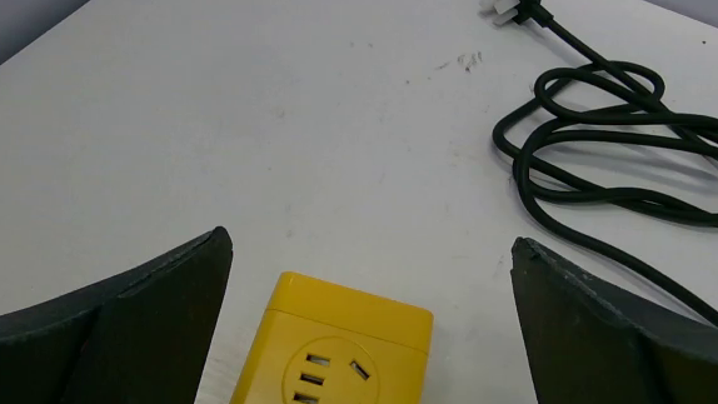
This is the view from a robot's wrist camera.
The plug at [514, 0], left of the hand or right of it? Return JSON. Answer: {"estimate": "right"}
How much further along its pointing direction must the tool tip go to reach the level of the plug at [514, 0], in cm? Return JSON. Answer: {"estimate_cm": 26.2}
